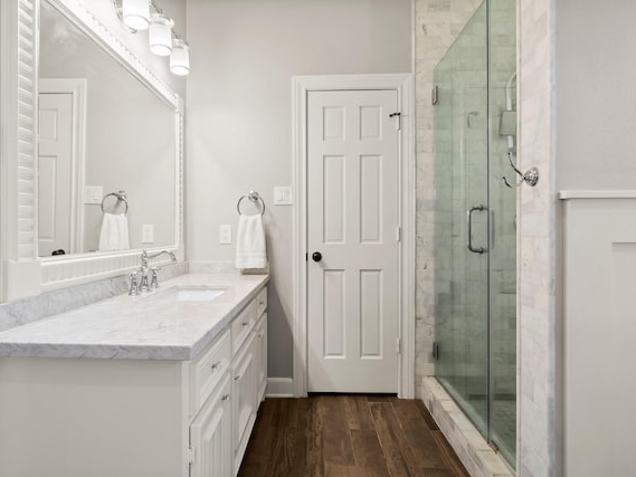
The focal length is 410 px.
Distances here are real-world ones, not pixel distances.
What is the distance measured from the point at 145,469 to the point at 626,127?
1.72 metres

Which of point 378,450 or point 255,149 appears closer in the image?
point 378,450

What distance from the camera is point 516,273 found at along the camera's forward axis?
154 centimetres

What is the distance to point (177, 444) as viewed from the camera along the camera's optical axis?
40.6 inches

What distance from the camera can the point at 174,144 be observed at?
8.32ft

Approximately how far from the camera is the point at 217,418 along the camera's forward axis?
4.39ft

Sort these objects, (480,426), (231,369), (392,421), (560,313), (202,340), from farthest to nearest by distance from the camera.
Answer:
1. (392,421)
2. (480,426)
3. (231,369)
4. (560,313)
5. (202,340)

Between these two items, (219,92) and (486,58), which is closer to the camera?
(486,58)

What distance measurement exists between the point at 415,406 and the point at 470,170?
1.48 meters

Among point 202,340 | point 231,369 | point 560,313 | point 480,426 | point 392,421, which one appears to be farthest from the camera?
point 392,421

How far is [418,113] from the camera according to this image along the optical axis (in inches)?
106

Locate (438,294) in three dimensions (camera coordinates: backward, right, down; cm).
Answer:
(-262, 76, 35)

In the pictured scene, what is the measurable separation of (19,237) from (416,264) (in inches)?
84.3

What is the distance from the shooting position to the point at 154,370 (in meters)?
1.04

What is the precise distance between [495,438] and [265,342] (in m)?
1.34

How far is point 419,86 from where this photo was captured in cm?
269

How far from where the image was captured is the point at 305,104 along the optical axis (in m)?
2.70

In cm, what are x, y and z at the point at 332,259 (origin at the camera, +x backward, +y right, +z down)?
(-271, 9, 14)

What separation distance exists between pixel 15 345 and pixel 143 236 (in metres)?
1.14

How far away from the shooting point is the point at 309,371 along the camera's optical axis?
107 inches

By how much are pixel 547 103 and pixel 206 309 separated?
1313 millimetres

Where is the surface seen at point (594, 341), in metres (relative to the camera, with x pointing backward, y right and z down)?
(-1.31, 0.86, 0.32)

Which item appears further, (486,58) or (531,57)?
(486,58)
